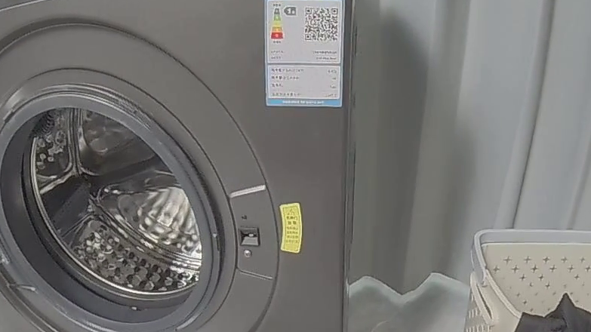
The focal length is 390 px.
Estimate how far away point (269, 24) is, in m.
0.303
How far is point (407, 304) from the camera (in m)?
1.035
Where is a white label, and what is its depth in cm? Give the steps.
Pixel: (303, 10)
Edge pixels: (264, 40), (343, 41)
Size in pixels = √((343 - 264)² + (41 - 40)²) = 79 px
True size ≈ 6.6 cm
Distance from the camera = focal length · true size / size in pixels = 390 · 6.6 / 79 = 32.6 cm
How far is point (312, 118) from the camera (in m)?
0.340
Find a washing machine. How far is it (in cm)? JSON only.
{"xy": [116, 183], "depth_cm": 70.1}
